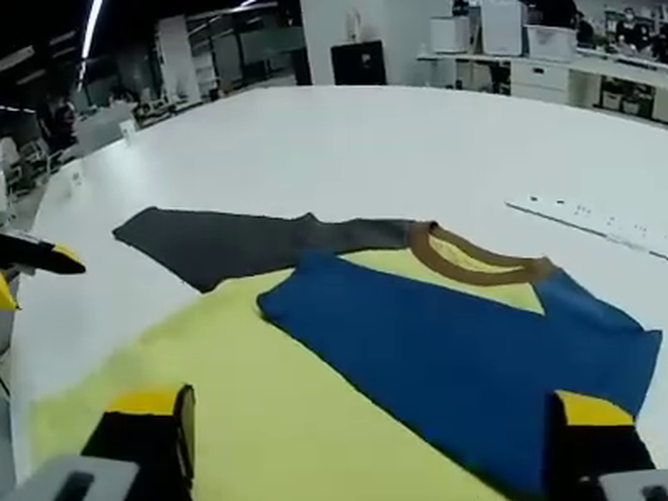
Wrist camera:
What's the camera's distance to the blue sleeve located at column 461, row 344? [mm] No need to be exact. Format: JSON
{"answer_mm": 220}
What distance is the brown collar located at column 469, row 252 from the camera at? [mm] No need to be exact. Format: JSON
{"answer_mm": 297}
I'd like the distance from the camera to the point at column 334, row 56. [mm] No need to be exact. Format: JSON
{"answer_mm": 2403}
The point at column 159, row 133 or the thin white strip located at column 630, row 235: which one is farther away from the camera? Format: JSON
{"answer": "point at column 159, row 133"}
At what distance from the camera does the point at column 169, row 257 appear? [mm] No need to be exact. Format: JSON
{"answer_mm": 395}
